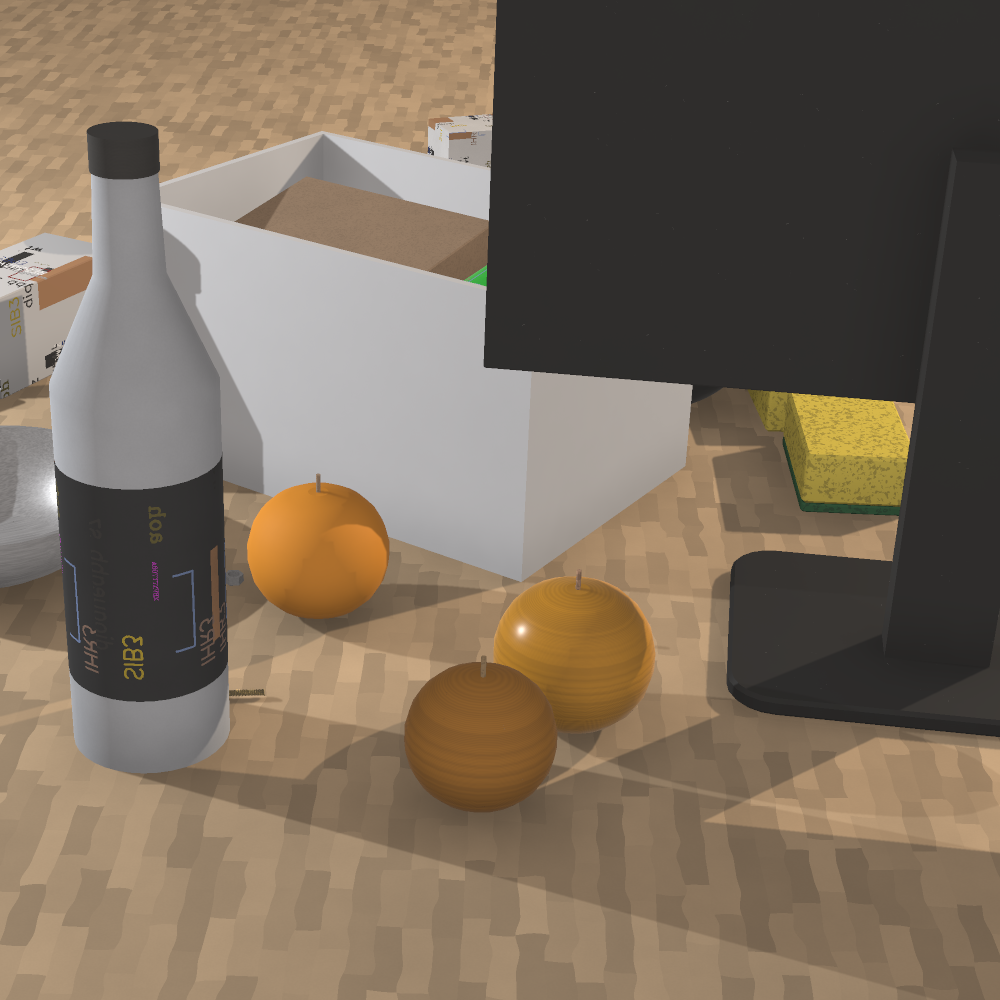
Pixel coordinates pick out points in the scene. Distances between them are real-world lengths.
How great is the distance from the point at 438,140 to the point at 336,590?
19.73 inches

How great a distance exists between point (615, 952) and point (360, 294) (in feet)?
1.43

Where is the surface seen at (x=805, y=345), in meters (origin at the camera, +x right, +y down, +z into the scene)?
(0.156, -0.079, 0.967)

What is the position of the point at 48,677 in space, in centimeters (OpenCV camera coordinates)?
(-23.3, 9.2, 97.7)

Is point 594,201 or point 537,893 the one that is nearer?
point 537,893

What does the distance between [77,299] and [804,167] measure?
2.014 feet

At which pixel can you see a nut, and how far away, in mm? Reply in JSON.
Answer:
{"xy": [234, 577], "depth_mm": 1071}

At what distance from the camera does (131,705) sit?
88.6cm

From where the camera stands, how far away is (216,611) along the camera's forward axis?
0.89 m

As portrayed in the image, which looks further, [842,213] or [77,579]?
[842,213]

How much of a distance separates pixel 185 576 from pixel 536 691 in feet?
0.56

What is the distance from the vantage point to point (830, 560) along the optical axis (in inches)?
43.57

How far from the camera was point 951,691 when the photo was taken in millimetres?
979

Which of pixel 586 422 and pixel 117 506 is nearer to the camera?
pixel 117 506

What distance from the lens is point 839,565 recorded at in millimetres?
1101

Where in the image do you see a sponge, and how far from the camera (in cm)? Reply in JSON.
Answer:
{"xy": [845, 454], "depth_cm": 117.2}

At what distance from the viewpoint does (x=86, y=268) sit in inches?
53.01

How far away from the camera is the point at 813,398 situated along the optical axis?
49.26 inches

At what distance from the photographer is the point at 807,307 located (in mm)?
958
